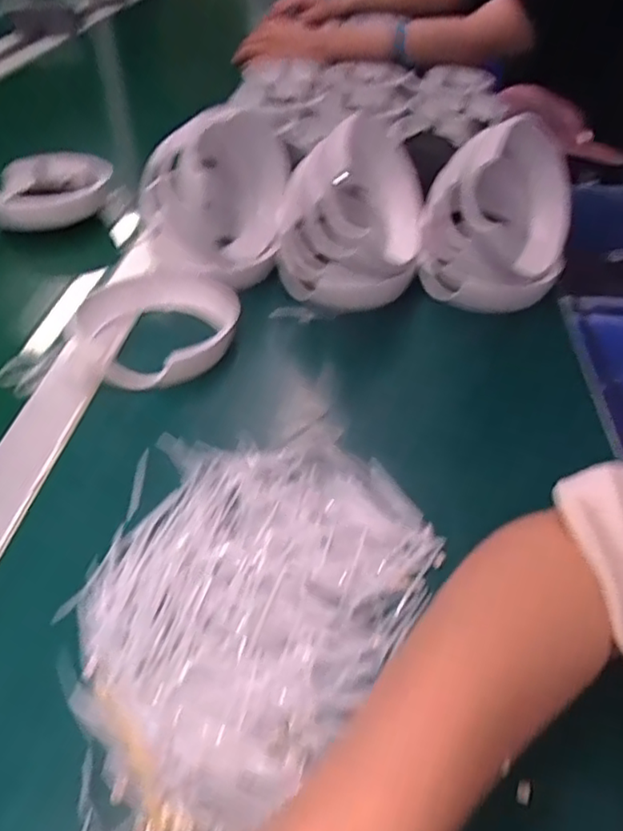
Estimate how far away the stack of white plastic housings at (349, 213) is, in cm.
51.7
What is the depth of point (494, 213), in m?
0.460
